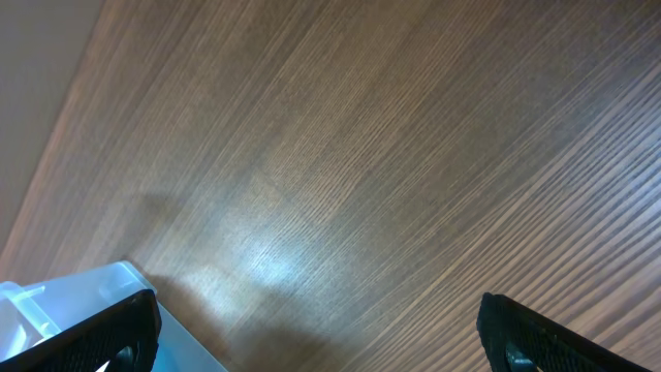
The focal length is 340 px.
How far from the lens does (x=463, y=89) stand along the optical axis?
11.82 inches

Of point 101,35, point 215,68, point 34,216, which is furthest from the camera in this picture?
point 34,216

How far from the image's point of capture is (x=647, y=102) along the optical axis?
262mm

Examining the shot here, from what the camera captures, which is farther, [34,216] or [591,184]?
[34,216]

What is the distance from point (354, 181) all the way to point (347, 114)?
0.07 m

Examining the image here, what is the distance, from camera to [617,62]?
26.4 centimetres

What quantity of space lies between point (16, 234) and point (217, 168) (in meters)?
0.39

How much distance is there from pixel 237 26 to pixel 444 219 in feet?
0.97

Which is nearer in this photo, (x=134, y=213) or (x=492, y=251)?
(x=492, y=251)

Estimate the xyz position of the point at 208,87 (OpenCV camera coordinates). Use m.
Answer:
(-0.136, -0.110, 0.379)

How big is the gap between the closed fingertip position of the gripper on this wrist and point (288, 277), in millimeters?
295

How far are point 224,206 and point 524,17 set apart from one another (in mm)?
349

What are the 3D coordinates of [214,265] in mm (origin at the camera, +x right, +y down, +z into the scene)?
(-138, 98, 408)

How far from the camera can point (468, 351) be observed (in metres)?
0.33

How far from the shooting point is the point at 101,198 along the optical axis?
451 mm

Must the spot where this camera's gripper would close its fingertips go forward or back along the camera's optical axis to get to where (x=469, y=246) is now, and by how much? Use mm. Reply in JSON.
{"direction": "forward", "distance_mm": 221}

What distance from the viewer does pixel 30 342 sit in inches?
14.76

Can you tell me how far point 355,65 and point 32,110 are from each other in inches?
18.42

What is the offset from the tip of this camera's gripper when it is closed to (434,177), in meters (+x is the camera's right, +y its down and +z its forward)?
(0.101, -0.042, 0.222)

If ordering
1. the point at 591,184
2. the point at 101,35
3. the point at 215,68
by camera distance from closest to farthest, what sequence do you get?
the point at 591,184, the point at 215,68, the point at 101,35

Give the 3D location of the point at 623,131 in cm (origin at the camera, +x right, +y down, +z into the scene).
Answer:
(23.9, -4.3, 26.9)

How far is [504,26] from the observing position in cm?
28.4

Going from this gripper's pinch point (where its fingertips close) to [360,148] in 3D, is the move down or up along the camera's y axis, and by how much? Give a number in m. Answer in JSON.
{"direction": "up", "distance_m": 0.071}

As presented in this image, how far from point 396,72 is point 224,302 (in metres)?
0.33

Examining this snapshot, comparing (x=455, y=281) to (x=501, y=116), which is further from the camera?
(x=455, y=281)

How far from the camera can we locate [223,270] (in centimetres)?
40.4

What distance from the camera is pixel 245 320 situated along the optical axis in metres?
0.40
